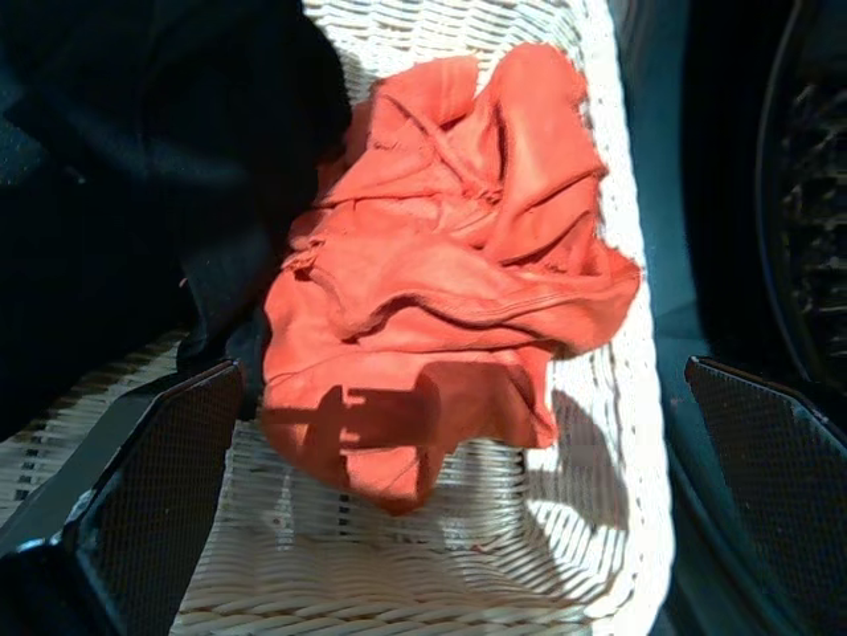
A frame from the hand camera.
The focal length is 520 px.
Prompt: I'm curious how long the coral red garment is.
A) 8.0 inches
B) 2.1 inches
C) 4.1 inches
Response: A

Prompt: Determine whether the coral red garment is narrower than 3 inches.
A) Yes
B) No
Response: B

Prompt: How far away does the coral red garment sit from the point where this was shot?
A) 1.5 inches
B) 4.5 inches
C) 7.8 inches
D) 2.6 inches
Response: C

